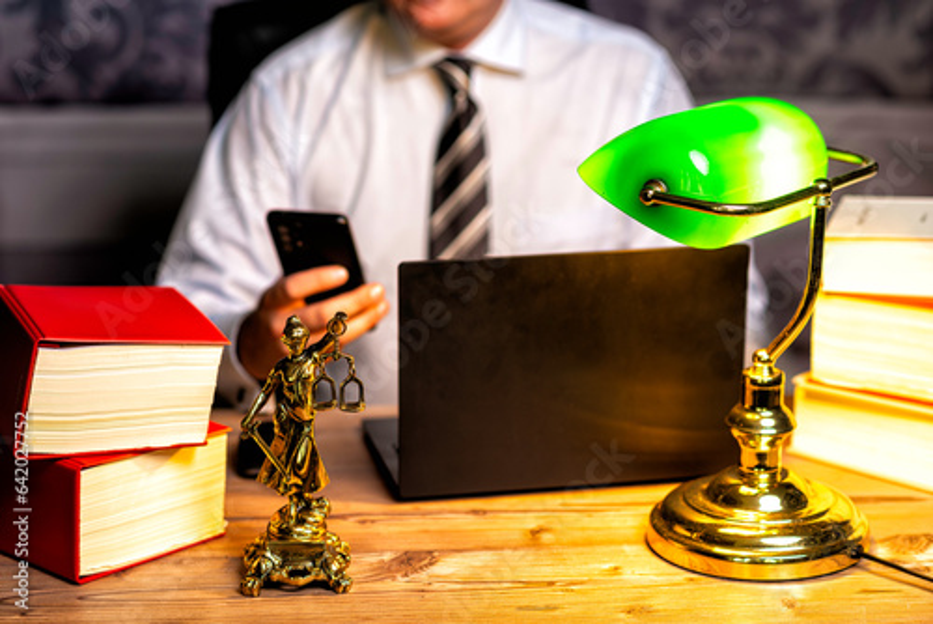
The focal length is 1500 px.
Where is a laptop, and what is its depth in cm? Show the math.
Position in the image: (562, 370)
Edges: (364, 419), (741, 337)
Apparent span = sqrt((741 - 364)**2 + (419 - 337)**2) = 386 px
Physical span ~ 35.5 cm
Distance from the camera = focal length * physical span / apparent span = 1500 * 35.5 / 386 = 138.0 cm
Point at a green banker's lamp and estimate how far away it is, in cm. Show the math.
Position in the image: (721, 210)
Edges: (717, 105), (769, 580)
Apparent span = sqrt((769 - 717)**2 + (580 - 105)**2) = 478 px
Physical span ~ 38.9 cm
Distance from the camera = focal length * physical span / apparent span = 1500 * 38.9 / 478 = 122.1 cm
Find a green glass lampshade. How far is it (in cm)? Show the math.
Position in the image: (713, 169)
Edges: (586, 182), (825, 154)
Apparent span = sqrt((825 - 586)**2 + (182 - 154)**2) = 241 px
Physical span ~ 19.3 cm
Distance from the camera = focal length * physical span / apparent span = 1500 * 19.3 / 241 = 120.1 cm
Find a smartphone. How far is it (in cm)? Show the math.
Position in the image: (316, 245)
Edges: (269, 212), (364, 283)
Apparent span = sqrt((364 - 269)**2 + (283 - 212)**2) = 119 px
Physical span ~ 12.8 cm
Distance from the camera = focal length * physical span / apparent span = 1500 * 12.8 / 119 = 161.3 cm
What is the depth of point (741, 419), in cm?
127.4
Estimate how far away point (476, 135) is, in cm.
222.8
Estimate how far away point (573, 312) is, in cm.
136.7
